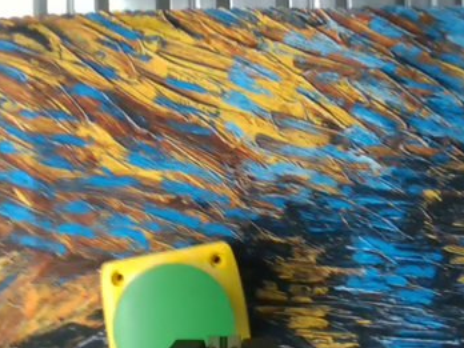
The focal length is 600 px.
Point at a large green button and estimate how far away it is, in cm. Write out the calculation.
Pixel: (172, 306)
Opposite edges: (113, 323), (223, 292)
Size in the image = sqrt((223 - 113)^2 + (323 - 292)^2) = 114 px
True size ≈ 5.6 cm
Distance = focal length * true size / size in the image = 600 * 5.6 / 114 = 29.5 cm
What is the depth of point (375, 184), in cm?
39.3
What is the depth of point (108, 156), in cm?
38.8
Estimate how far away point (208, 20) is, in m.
0.399
